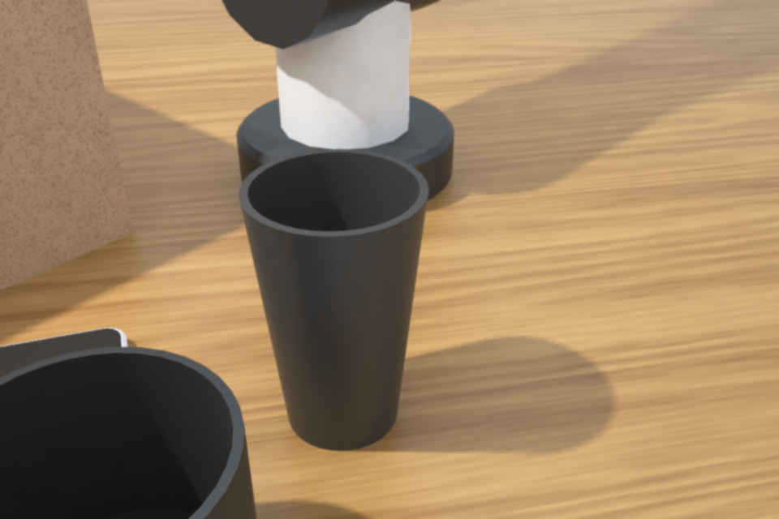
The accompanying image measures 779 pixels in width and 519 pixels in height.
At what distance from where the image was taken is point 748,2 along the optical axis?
2.927ft

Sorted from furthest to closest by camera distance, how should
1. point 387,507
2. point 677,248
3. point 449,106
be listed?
point 449,106
point 677,248
point 387,507

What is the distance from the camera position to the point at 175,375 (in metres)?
0.237

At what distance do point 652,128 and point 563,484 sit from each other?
0.365m

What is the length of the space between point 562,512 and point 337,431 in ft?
0.289

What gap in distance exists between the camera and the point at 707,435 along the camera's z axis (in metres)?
0.312

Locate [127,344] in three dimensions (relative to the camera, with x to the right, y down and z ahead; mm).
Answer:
(-120, 39, 355)

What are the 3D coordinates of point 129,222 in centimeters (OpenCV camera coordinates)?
(-14.9, -2.1, 44.1)

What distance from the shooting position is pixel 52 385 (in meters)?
0.236

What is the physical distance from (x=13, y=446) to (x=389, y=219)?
0.148 meters

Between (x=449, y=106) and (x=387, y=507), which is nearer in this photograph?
(x=387, y=507)

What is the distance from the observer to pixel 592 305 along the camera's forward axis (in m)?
0.387

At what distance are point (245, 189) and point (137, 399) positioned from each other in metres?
0.078

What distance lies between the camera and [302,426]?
302 millimetres

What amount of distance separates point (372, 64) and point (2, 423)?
0.281m

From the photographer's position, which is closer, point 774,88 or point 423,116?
point 423,116

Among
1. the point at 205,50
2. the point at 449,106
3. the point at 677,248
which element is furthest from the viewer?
the point at 205,50

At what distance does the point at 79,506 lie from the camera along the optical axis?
26.3 centimetres

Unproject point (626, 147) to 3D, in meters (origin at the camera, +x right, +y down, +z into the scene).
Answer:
(0.168, -0.079, 0.547)

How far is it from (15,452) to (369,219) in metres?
0.146

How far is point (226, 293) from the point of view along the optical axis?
1.294 ft

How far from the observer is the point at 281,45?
0.417 m

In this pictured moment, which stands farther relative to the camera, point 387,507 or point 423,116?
point 423,116
